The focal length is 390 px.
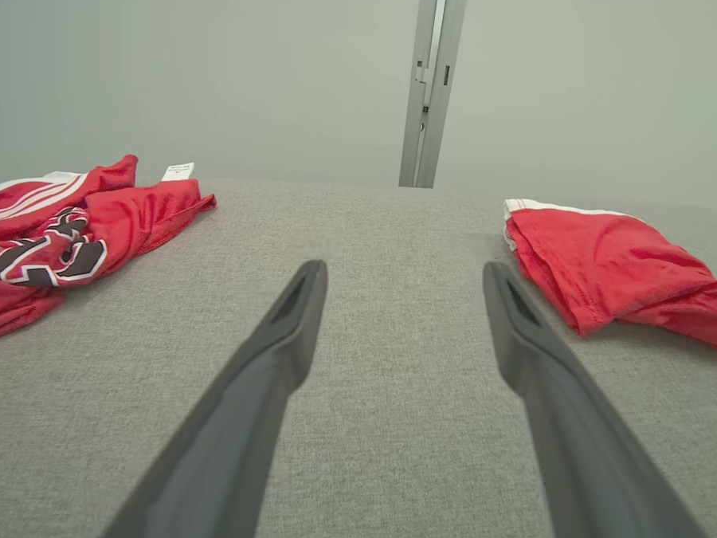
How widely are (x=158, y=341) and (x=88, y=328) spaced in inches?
1.93

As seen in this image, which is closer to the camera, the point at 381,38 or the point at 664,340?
the point at 664,340

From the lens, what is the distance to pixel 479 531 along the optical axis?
0.608 ft

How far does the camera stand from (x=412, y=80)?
0.727 metres

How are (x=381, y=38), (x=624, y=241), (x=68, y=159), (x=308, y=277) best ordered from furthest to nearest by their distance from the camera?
(x=68, y=159), (x=381, y=38), (x=624, y=241), (x=308, y=277)

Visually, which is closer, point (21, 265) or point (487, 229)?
point (21, 265)

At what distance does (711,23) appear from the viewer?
2.207ft

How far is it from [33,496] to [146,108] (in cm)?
72.2

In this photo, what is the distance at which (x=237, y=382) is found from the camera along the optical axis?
70 mm

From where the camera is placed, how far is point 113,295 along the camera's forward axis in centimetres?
29.4

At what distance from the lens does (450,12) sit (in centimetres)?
66.0

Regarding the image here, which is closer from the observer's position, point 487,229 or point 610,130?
point 487,229

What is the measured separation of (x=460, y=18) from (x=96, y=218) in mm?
660

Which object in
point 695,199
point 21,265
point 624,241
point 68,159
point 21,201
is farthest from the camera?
point 695,199

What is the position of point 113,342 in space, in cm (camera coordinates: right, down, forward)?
(-15.4, 4.6, 25.9)

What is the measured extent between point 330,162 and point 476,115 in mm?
316

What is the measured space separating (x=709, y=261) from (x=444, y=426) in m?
0.395

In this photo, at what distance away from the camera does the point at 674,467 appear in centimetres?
20.9

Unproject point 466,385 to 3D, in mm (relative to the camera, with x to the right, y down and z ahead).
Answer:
(69, 73, 243)

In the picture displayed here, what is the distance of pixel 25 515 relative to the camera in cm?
18.2

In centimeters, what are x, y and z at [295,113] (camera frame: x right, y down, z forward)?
(-11.9, -30.1, 75.1)

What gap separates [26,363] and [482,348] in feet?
0.931

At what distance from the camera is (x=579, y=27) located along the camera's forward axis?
675 millimetres
